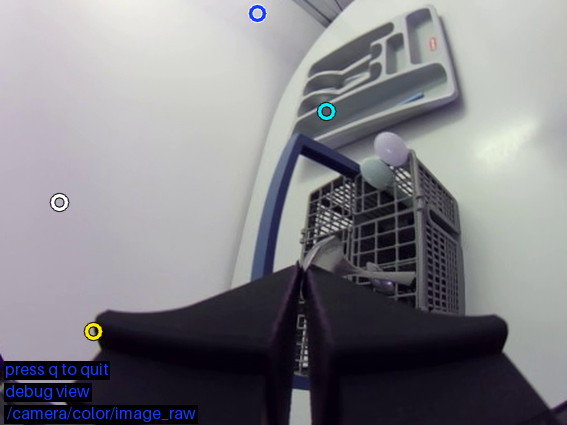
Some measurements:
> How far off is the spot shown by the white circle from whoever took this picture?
Maybe 47.9 cm.
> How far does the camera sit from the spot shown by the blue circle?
Its depth is about 97.0 cm.
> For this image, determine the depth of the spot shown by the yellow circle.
The depth is 47.1 cm.
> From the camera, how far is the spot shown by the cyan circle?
It's 55.1 cm away.
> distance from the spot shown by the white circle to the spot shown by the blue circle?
They're about 98.5 cm apart.
